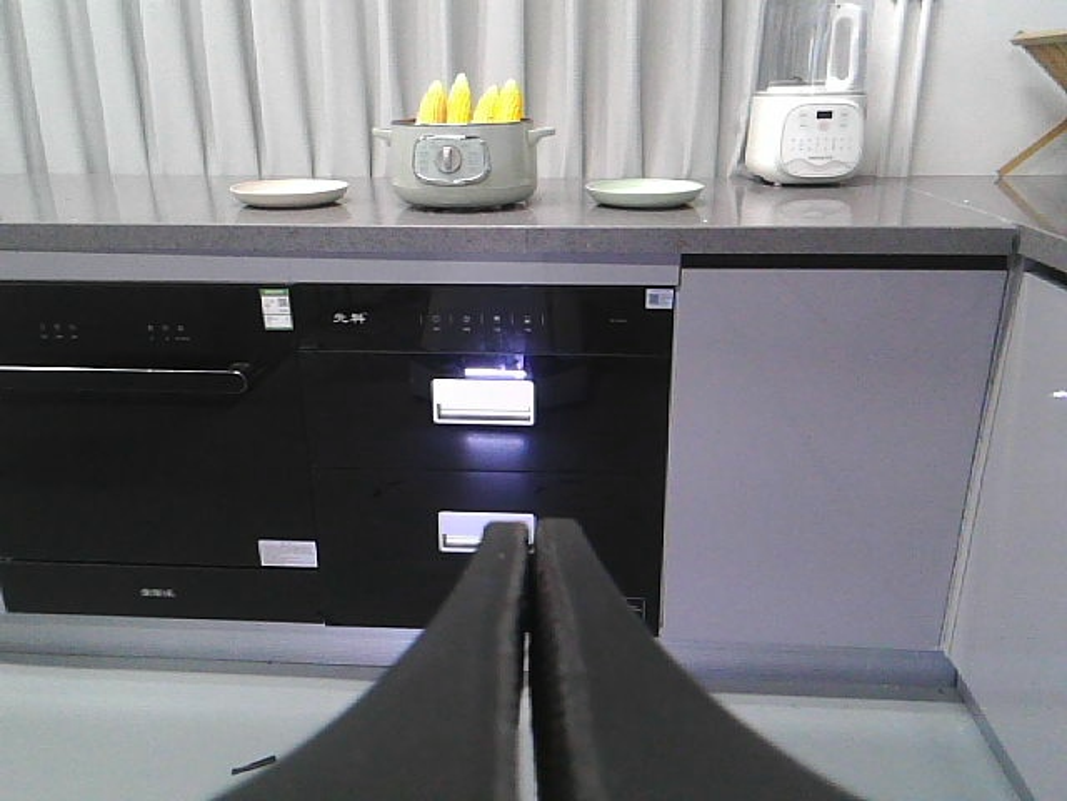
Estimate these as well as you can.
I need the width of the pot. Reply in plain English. The span of the pot from edge to edge is 0.12 meters.
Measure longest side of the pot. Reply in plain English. A ruler laid along the pot would read about 0.23 meters.
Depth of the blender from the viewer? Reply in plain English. Along the camera's viewing axis, the blender is 1.52 meters out.
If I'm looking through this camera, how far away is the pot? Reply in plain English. The distance between the camera and the pot comes out to 1.28 meters.
